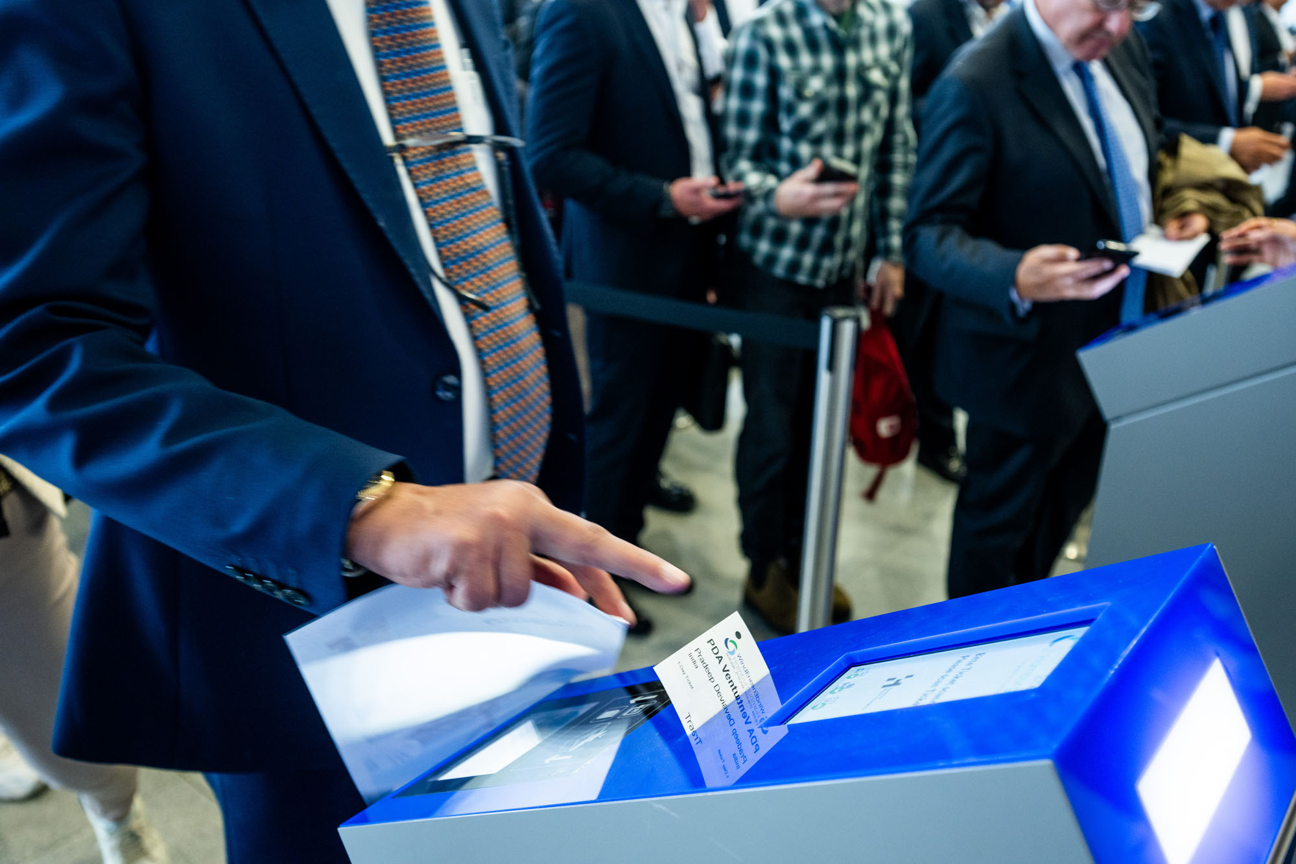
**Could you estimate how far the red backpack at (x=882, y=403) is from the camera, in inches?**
122.4 in

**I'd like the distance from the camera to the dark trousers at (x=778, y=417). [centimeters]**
294.7 cm

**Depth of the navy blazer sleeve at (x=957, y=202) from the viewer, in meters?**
2.454 m

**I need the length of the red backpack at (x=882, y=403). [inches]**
18.6 in

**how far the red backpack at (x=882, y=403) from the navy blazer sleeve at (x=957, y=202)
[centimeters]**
76.0 cm

